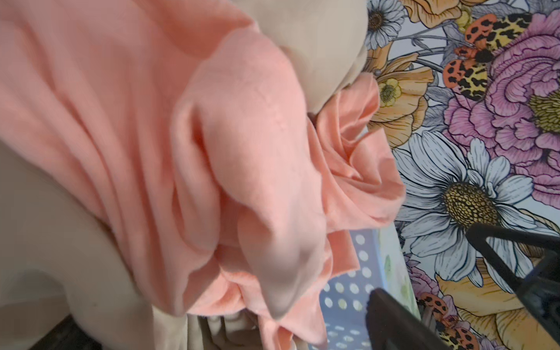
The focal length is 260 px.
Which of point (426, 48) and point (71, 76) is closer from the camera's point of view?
point (71, 76)

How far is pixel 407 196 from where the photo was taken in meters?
0.692

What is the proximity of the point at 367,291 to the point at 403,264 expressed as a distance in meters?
0.227

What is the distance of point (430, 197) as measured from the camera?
2.190ft

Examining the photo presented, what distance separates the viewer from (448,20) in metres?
0.594

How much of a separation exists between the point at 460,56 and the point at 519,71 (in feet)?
0.314

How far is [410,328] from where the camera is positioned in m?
0.083

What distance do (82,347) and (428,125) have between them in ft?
2.325

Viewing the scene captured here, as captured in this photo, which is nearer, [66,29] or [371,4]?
[66,29]

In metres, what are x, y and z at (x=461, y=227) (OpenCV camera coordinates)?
(0.387, 0.103, 0.648)

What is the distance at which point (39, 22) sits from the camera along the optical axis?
0.063 metres

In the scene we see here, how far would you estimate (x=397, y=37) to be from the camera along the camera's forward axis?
646 mm

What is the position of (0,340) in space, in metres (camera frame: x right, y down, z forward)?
(-0.130, 0.073, 0.108)

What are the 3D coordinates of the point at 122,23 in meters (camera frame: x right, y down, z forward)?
(-0.051, -0.045, 0.075)

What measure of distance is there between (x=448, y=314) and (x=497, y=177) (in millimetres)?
314

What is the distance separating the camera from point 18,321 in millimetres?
114

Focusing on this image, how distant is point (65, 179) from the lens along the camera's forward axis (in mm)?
67

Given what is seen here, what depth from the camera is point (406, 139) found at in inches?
26.51

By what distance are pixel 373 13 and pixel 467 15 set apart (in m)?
0.186

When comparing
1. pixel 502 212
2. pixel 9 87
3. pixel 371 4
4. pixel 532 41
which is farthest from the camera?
pixel 371 4

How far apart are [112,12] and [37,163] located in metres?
0.049

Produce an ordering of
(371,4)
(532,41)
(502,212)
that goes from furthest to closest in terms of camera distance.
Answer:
(371,4) > (502,212) > (532,41)

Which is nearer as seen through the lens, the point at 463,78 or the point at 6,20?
the point at 6,20
